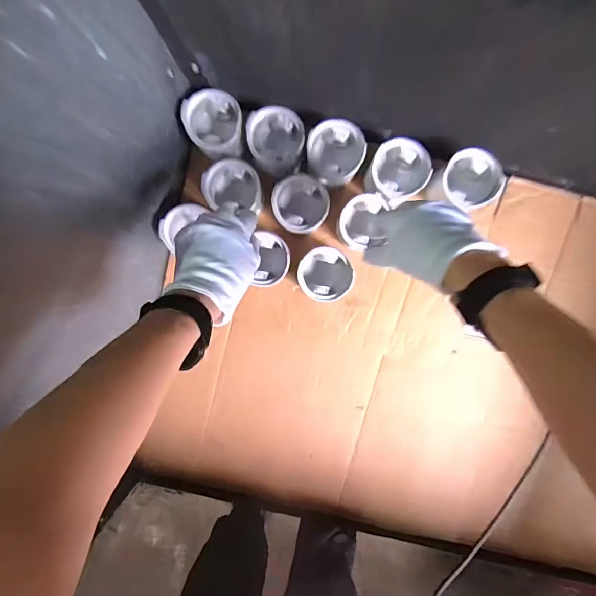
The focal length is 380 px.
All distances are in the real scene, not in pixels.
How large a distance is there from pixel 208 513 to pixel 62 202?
2.934 ft

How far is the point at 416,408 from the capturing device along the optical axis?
2.348 feet

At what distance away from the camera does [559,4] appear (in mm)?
685

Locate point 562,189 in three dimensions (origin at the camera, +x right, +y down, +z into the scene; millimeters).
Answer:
(438, -180, 632)

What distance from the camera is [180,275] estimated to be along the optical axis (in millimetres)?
388

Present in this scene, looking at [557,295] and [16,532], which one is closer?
[16,532]

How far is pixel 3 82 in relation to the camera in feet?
0.90

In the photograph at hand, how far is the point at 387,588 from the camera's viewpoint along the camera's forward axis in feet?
3.29

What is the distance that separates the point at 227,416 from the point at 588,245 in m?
0.69

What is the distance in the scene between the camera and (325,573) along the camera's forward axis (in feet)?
2.08

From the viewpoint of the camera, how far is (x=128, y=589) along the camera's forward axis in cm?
94.4

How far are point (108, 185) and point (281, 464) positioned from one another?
559 millimetres

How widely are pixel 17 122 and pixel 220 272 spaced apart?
19.9 centimetres

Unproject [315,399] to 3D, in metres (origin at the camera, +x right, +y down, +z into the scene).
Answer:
(0.032, 0.190, 0.712)

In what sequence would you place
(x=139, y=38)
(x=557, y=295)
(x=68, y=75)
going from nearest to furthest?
(x=68, y=75) < (x=139, y=38) < (x=557, y=295)

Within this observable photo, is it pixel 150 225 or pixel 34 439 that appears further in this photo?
pixel 150 225

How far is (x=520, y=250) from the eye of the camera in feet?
2.14

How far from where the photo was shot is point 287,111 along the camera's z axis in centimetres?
56.3

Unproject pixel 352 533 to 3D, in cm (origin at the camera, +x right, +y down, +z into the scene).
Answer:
(10.6, 45.6, 73.7)

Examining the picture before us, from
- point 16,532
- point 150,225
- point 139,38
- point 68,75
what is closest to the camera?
point 16,532

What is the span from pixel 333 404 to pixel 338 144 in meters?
0.45

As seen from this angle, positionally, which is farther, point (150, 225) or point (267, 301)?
point (267, 301)

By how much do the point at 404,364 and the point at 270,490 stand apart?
35.1 centimetres
